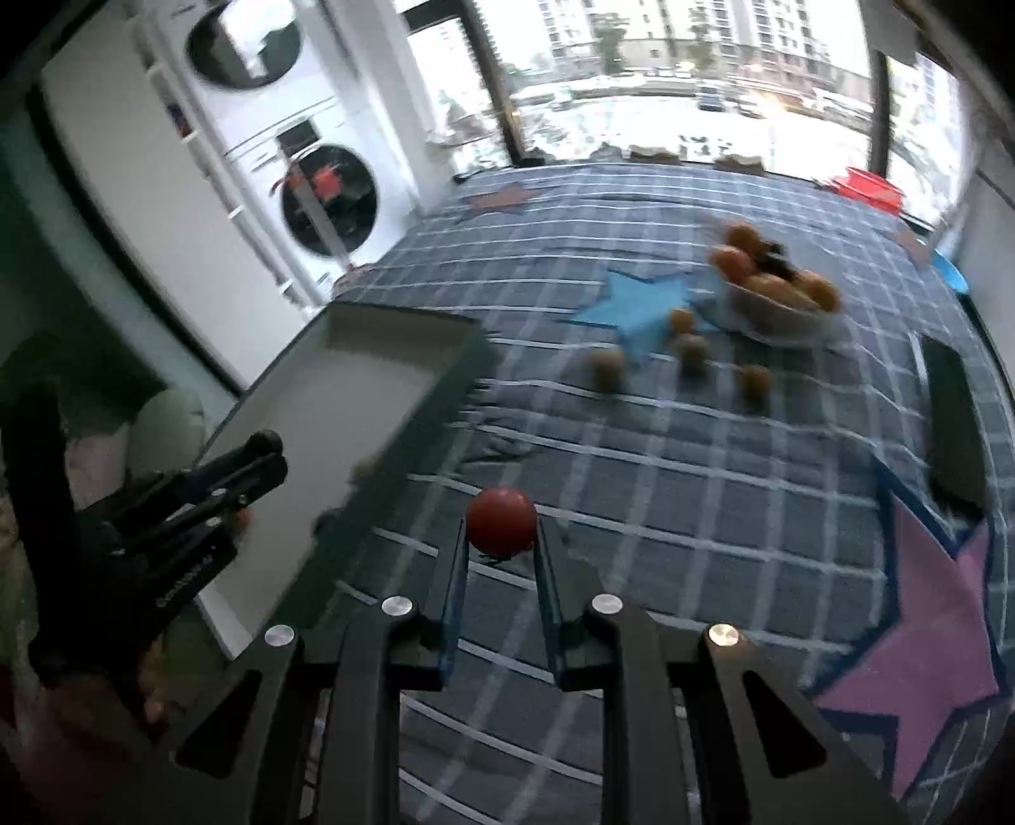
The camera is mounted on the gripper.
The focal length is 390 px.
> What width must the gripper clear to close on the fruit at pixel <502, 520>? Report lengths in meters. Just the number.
0.022
